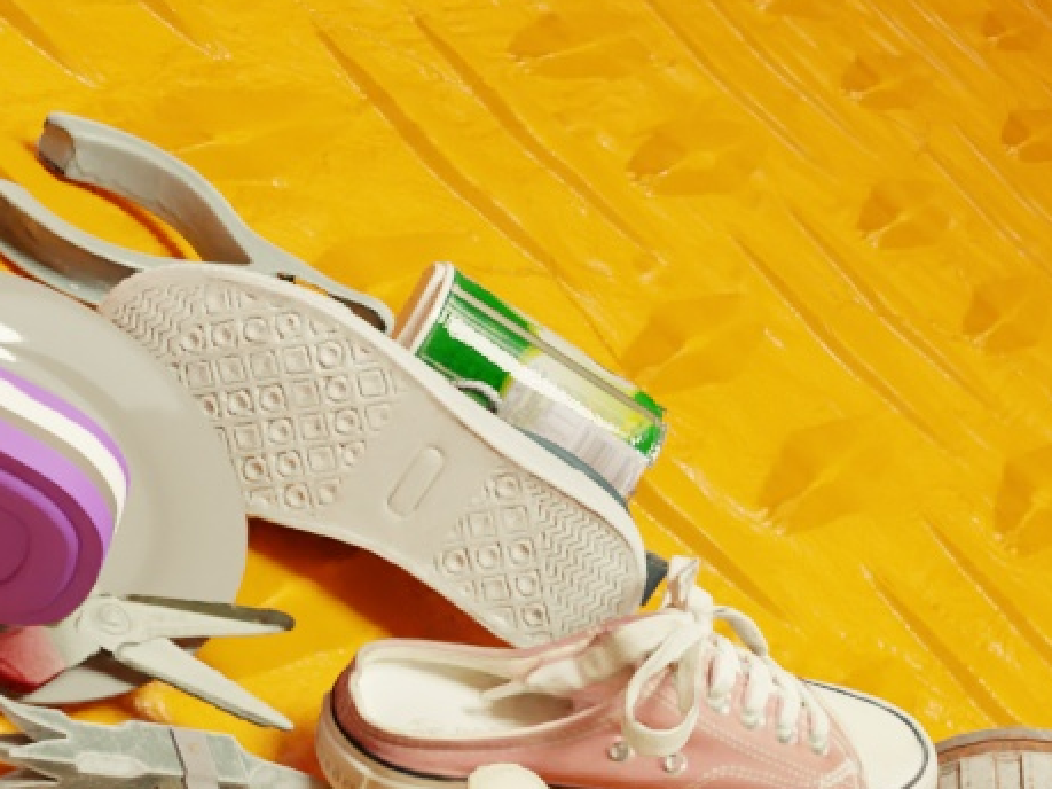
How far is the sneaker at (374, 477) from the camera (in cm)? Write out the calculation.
Opposite edges: (118, 286), (601, 625)
Real size across the line of sight ≈ 22.7 cm
Size in pixels = √((601 − 118)² + (625 − 286)²) = 590 px
Focal length ≈ 2100 px
Distance = focal length × real size / size in pixels = 2100 × 22.7 / 590 = 80.8 cm
